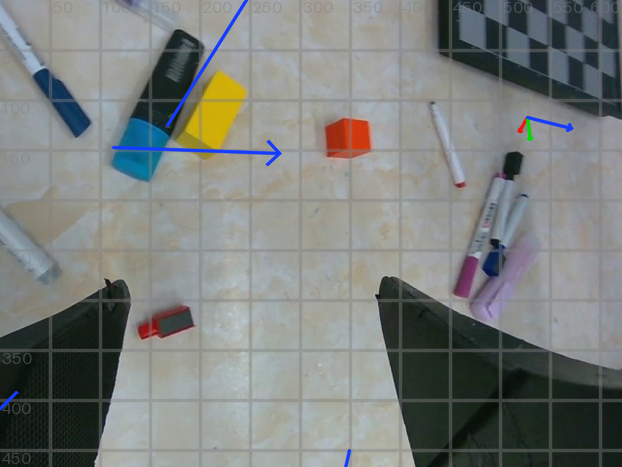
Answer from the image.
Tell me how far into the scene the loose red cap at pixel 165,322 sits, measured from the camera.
approximately 26.0 centimetres
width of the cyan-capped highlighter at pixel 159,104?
approximately 2.7 centimetres
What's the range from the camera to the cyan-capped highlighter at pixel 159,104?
approximately 26.5 centimetres
